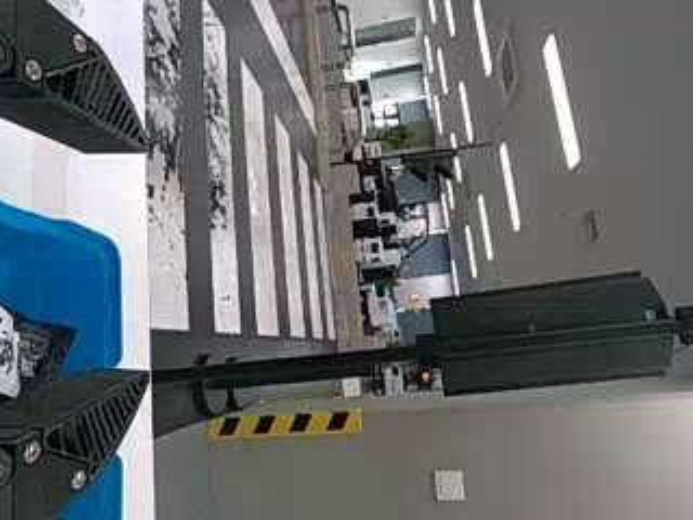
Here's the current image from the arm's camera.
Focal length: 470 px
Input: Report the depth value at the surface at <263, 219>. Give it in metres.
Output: about 3.82 m
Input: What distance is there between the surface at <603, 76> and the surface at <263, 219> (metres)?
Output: about 2.85 m
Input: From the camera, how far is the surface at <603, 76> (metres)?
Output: about 3.71 m
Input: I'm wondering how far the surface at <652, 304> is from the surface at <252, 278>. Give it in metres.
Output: about 2.48 m
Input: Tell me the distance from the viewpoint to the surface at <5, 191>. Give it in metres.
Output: about 0.41 m
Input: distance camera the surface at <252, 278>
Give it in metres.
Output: about 3.40 m
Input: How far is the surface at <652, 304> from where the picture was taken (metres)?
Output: about 1.57 m
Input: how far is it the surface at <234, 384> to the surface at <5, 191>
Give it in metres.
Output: about 2.17 m
